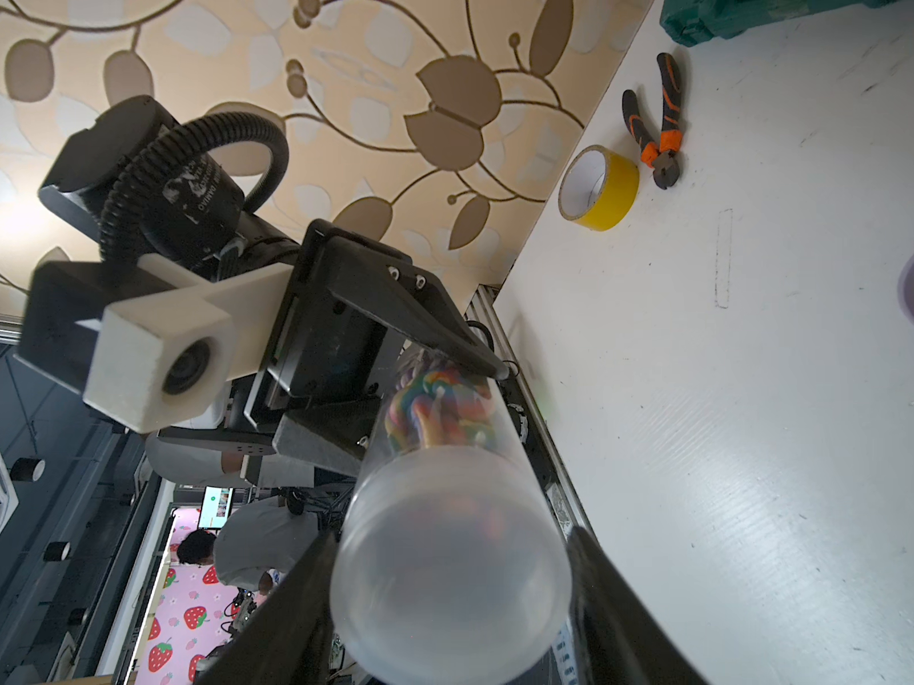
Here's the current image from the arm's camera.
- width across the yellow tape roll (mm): 97
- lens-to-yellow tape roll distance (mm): 490
